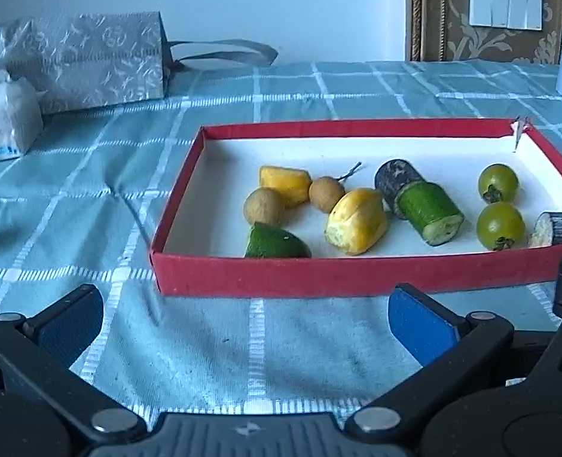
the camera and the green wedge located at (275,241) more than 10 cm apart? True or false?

true

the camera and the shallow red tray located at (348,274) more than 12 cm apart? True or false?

true

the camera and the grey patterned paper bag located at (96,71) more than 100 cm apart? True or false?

false

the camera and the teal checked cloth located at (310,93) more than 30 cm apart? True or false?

true

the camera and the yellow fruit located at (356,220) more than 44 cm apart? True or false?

false

